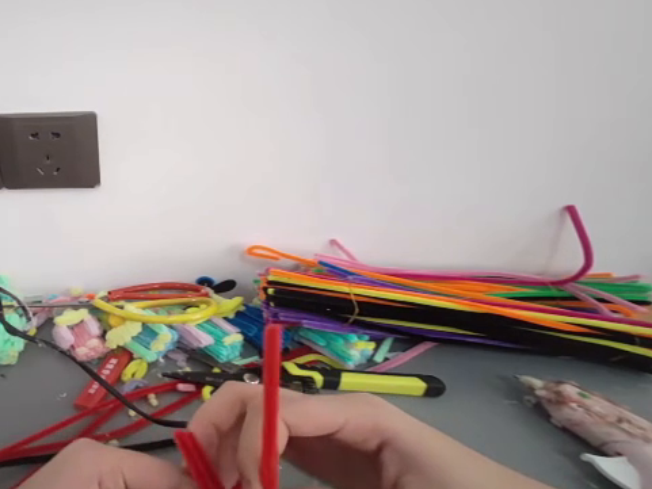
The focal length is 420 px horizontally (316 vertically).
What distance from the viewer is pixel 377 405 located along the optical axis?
21.4 cm

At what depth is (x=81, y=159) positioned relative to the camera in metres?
0.300

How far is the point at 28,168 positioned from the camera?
283mm

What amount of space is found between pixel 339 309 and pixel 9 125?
0.321 m

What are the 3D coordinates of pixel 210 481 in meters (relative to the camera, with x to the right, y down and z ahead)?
(-0.043, 0.123, 0.175)

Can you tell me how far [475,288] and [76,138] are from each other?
0.401 meters

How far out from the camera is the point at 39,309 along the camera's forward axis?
0.354 metres

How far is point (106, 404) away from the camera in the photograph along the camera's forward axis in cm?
29.3

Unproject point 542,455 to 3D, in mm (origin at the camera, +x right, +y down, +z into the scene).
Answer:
(117, 175, 382)

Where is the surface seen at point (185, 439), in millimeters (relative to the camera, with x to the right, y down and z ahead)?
(-54, 107, 178)

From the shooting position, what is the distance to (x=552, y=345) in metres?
0.477

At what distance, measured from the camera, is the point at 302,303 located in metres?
0.365

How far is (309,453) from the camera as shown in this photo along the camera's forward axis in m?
0.234

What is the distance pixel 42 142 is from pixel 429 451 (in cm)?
32.1

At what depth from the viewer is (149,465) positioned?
175 millimetres

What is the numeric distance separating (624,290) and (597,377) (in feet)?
0.384
